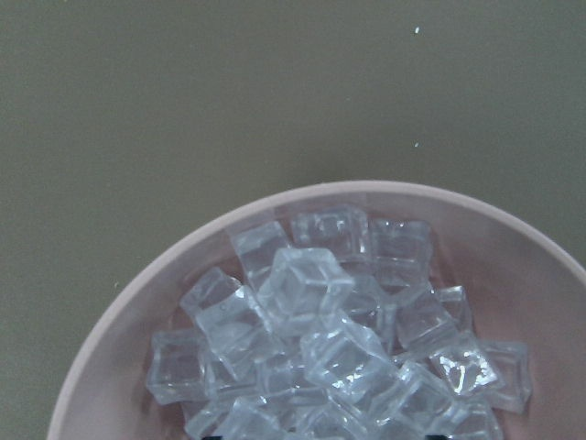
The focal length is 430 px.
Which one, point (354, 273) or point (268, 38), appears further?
point (268, 38)

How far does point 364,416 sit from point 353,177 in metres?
0.118

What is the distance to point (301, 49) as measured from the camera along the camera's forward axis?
0.733 feet

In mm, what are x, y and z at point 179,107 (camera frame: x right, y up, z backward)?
(-59, 59, -221)

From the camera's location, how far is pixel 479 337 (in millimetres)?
198

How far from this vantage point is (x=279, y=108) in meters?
0.224

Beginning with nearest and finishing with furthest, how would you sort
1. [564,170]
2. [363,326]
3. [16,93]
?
[363,326]
[16,93]
[564,170]

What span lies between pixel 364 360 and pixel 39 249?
173mm

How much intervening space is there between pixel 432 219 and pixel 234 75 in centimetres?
12.9

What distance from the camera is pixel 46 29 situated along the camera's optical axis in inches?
8.44

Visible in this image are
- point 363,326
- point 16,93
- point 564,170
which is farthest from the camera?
point 564,170

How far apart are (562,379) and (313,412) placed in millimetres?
100

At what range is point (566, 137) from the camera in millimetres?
235

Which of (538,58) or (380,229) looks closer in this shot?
(380,229)

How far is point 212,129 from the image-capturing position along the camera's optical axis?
0.729 ft

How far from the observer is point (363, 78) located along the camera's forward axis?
0.226 meters

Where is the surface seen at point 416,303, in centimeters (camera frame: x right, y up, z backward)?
(4.9, -3.3, -17.1)

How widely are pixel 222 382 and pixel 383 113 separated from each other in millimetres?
155

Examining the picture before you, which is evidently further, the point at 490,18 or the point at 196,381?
the point at 490,18

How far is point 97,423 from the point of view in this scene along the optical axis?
0.504ft

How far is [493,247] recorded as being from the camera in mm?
156

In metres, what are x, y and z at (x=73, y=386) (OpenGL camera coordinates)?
(-0.065, -0.049, -0.126)

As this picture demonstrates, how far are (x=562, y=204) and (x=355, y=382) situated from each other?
16.6 centimetres
